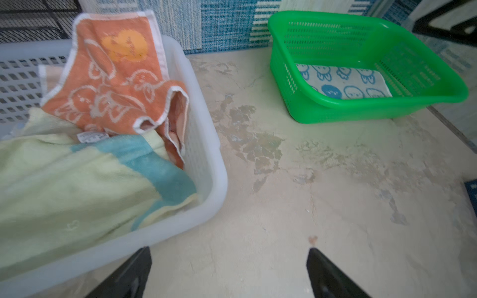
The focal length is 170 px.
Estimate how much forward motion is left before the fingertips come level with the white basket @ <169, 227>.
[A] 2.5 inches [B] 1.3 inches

B

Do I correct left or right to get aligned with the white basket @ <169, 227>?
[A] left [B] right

A

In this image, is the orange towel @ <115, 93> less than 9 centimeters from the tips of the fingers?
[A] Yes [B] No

B

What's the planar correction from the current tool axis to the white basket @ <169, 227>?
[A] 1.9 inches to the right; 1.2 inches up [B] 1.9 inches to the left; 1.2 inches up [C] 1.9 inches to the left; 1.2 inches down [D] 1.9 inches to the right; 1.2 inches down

C

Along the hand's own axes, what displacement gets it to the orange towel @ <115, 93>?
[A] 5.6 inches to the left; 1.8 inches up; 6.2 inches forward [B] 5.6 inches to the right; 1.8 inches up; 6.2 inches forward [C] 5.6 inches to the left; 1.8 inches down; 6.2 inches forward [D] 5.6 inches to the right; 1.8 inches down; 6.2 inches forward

A

